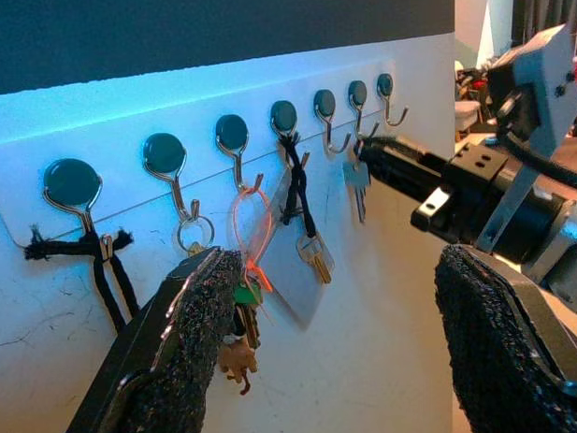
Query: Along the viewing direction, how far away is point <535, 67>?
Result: 0.17 metres
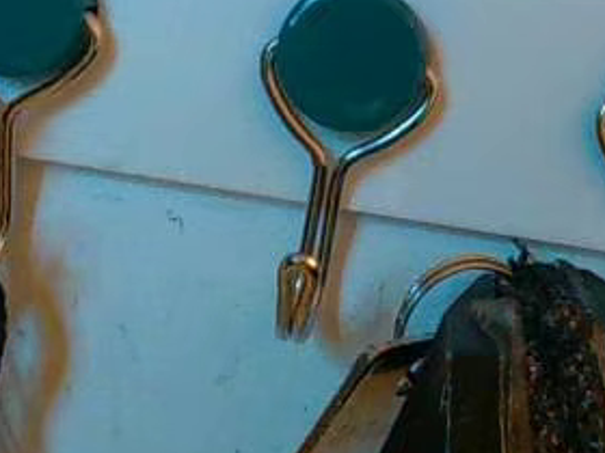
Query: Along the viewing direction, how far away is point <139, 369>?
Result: 0.12 metres
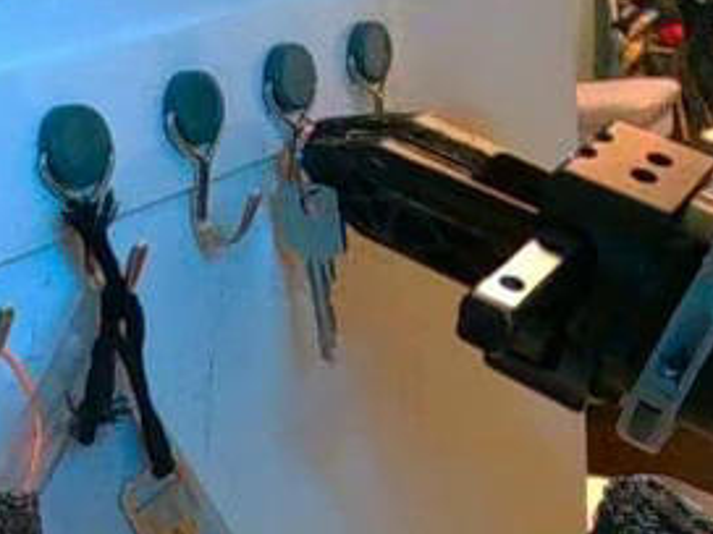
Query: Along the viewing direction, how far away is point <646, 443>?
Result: 0.26 metres
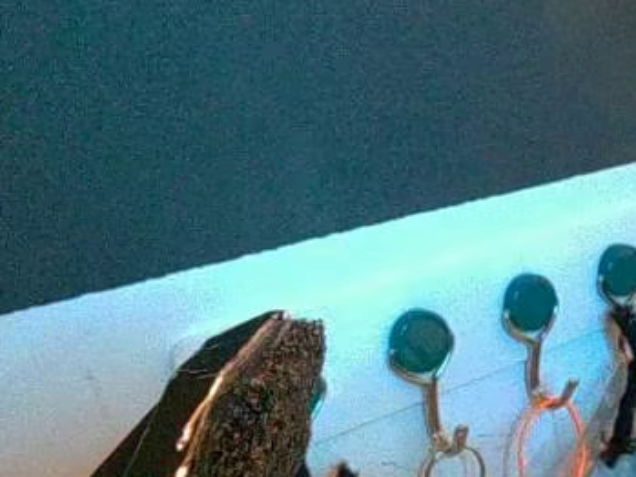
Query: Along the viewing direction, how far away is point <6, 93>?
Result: 0.17 metres
